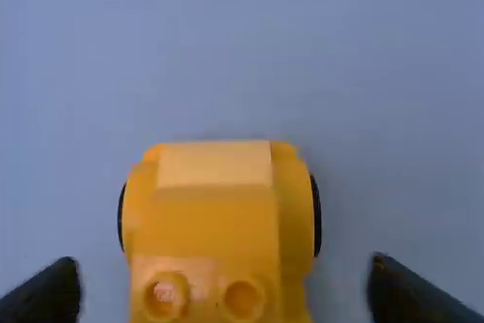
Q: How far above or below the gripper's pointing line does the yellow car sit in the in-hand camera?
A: Up by 0.8 inches
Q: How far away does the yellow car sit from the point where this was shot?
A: 3.3 inches
